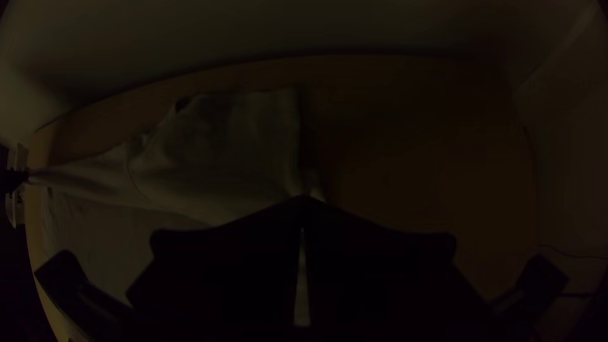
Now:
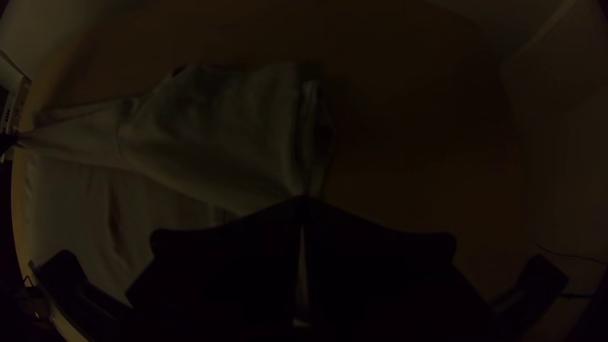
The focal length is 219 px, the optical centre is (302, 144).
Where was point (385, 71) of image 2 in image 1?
[407, 203]
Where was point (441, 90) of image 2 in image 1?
[467, 202]
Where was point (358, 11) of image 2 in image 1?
[372, 106]
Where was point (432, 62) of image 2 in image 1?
[460, 165]
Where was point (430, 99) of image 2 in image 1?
[454, 220]
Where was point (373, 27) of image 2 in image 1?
[393, 132]
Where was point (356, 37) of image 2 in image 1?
[372, 158]
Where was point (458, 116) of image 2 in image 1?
[481, 226]
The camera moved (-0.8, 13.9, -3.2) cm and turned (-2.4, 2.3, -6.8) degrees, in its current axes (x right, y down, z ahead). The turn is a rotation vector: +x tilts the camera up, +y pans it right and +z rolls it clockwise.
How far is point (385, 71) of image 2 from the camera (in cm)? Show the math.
In image 1: (407, 203)
Lens distortion: too large to triangulate
Depth by eye: about 21.9 cm
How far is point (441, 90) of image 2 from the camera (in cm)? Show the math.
In image 1: (467, 202)
Lens distortion: too large to triangulate
Depth by eye: about 21.8 cm
